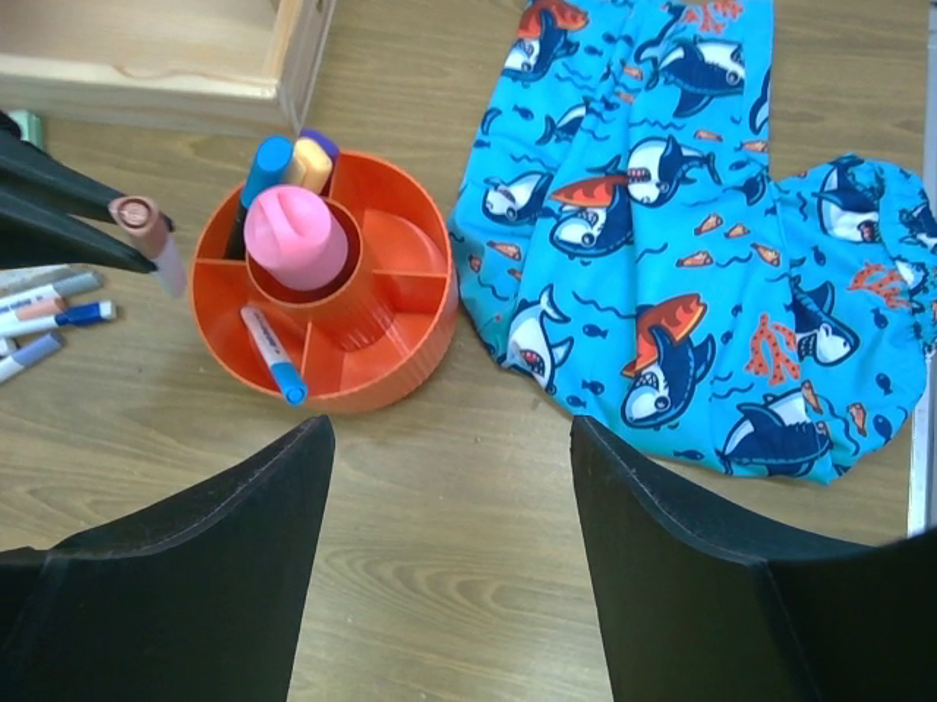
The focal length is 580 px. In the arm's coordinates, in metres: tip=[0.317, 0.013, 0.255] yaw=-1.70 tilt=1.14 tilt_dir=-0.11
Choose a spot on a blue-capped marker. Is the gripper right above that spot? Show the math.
Blue-capped marker: pixel (274, 356)
Going straight down, the gripper lands at: (485, 481)
Offset right in the picture ≈ -0.111 m
Offset up in the picture ≈ 0.063 m
Picture right, in the arm's axes = (cos(yaw), sin(yaw)) = (cos(-1.70), sin(-1.70)) = (-0.129, -0.992)
Picture up, in the arm's axes = (-sin(yaw), cos(yaw)) = (0.992, -0.129)
Move = offset right × picture right + offset up × picture up = -0.111 × (-0.129, -0.992) + 0.063 × (0.992, -0.129) = (0.077, 0.102) m
Goal = tip + move = (0.317, 0.013) + (0.077, 0.102) = (0.394, 0.115) m
Distance to move = √(0.077² + 0.102²) = 0.128 m
Lined up (within 0.02 m)? 0.128 ≥ 0.02, so no
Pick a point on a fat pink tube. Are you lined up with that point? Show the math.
Fat pink tube: pixel (293, 236)
Going straight down, the gripper lands at: (485, 481)
Offset right in the picture ≈ -0.077 m
Offset up in the picture ≈ 0.099 m
Picture right, in the arm's axes = (cos(yaw), sin(yaw)) = (cos(-1.70), sin(-1.70)) = (-0.129, -0.992)
Picture up, in the arm's axes = (-sin(yaw), cos(yaw)) = (0.992, -0.129)
Move = offset right × picture right + offset up × picture up = -0.077 × (-0.129, -0.992) + 0.099 × (0.992, -0.129) = (0.108, 0.064) m
Goal = tip + move = (0.317, 0.013) + (0.108, 0.064) = (0.425, 0.077) m
Distance to move = √(0.108² + 0.064²) = 0.126 m
Lined up (within 0.02 m)? 0.126 ≥ 0.02, so no
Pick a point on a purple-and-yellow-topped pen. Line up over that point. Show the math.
Purple-and-yellow-topped pen: pixel (314, 154)
Going straight down, the gripper lands at: (485, 481)
Offset right in the picture ≈ -0.081 m
Offset up in the picture ≈ 0.161 m
Picture right, in the arm's axes = (cos(yaw), sin(yaw)) = (cos(-1.70), sin(-1.70)) = (-0.129, -0.992)
Picture up, in the arm's axes = (-sin(yaw), cos(yaw)) = (0.992, -0.129)
Move = offset right × picture right + offset up × picture up = -0.081 × (-0.129, -0.992) + 0.161 × (0.992, -0.129) = (0.170, 0.060) m
Goal = tip + move = (0.317, 0.013) + (0.170, 0.060) = (0.487, 0.073) m
Distance to move = √(0.170² + 0.060²) = 0.180 m
Lined up before moving (within 0.02 m)? 0.180 ≥ 0.02, so no
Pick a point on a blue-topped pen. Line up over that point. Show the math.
Blue-topped pen: pixel (270, 158)
Going straight down, the gripper lands at: (485, 481)
Offset right in the picture ≈ -0.096 m
Offset up in the picture ≈ 0.146 m
Picture right, in the arm's axes = (cos(yaw), sin(yaw)) = (cos(-1.70), sin(-1.70)) = (-0.129, -0.992)
Picture up, in the arm's axes = (-sin(yaw), cos(yaw)) = (0.992, -0.129)
Move = offset right × picture right + offset up × picture up = -0.096 × (-0.129, -0.992) + 0.146 × (0.992, -0.129) = (0.157, 0.076) m
Goal = tip + move = (0.317, 0.013) + (0.157, 0.076) = (0.474, 0.089) m
Distance to move = √(0.157² + 0.076²) = 0.174 m
Lined up before moving (within 0.02 m)? 0.174 ≥ 0.02, so no
